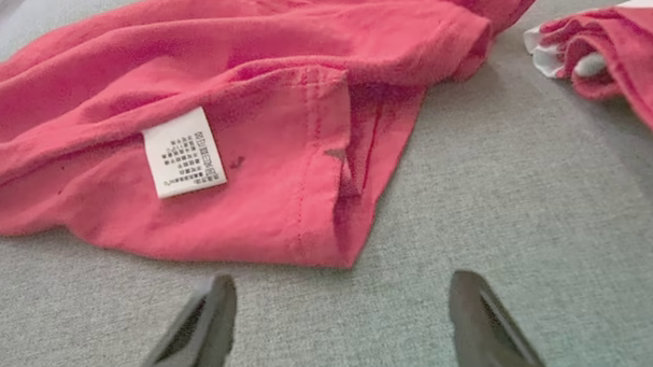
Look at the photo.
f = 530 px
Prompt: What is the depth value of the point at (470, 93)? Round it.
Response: 0.24 m

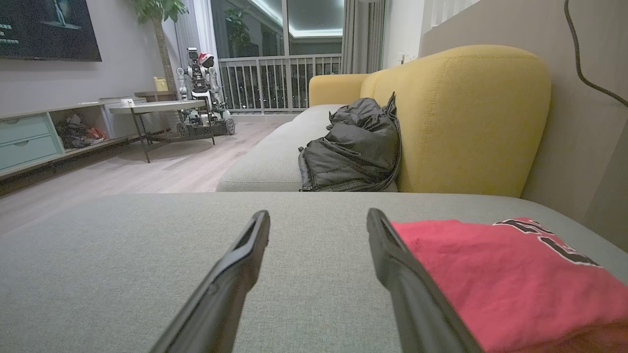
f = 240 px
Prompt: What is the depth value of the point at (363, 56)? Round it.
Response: 3.69 m

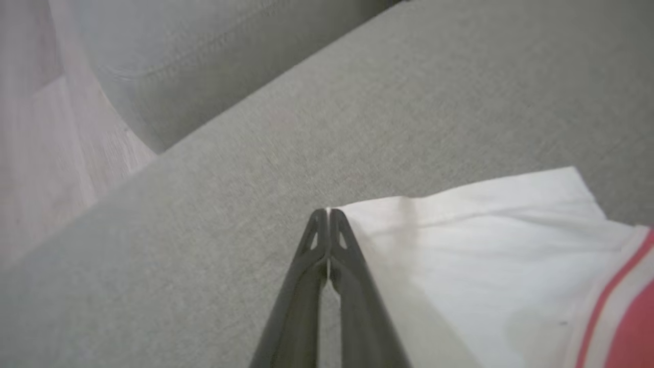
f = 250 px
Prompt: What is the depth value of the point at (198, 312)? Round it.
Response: 0.12 m

